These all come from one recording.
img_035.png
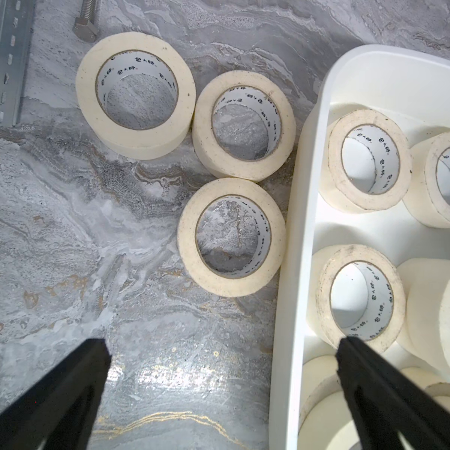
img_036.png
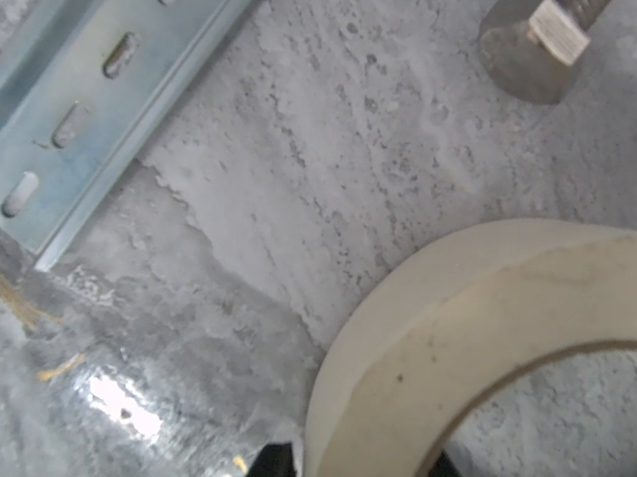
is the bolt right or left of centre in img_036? Right.
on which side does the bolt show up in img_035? Left.
